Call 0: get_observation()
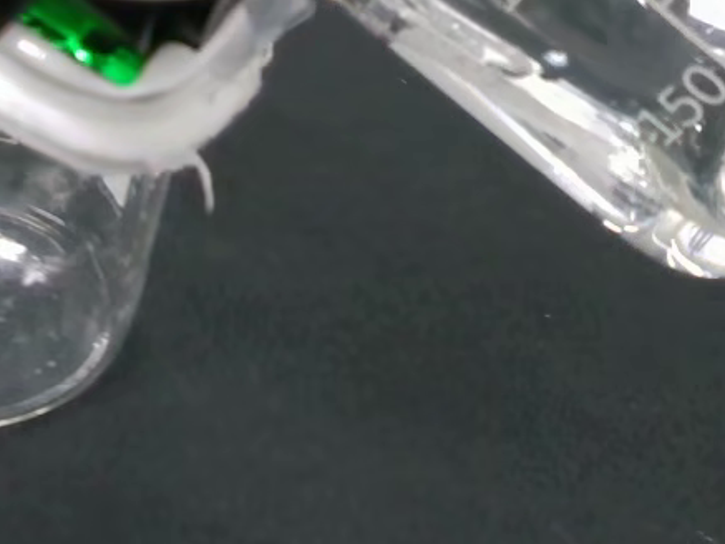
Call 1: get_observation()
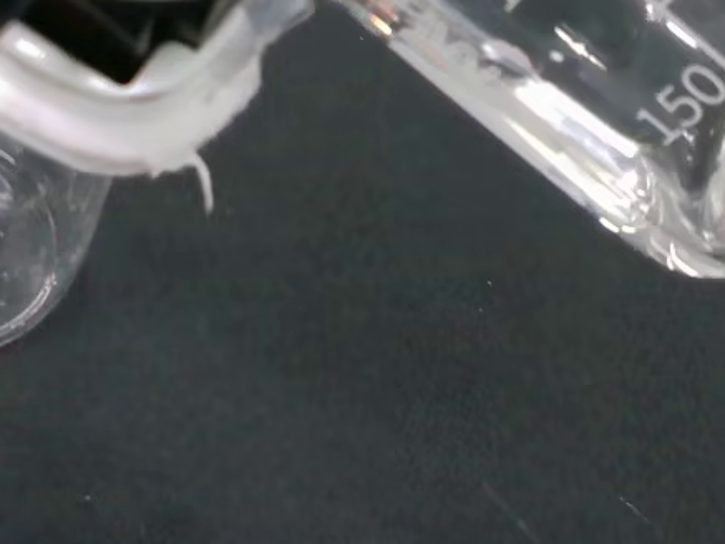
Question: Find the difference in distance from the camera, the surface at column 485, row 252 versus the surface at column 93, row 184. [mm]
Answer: 48 millimetres

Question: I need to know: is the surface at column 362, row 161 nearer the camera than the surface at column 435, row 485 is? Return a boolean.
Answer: false

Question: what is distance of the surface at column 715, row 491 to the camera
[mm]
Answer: 267 millimetres

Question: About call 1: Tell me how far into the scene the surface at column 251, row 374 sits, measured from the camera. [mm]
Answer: 227 millimetres

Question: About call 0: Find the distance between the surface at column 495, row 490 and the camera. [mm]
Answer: 229 millimetres

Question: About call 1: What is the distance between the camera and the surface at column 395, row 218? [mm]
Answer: 272 millimetres

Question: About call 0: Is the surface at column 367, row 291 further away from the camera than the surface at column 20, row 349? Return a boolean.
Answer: true

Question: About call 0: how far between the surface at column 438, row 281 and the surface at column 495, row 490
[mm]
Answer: 58 millimetres

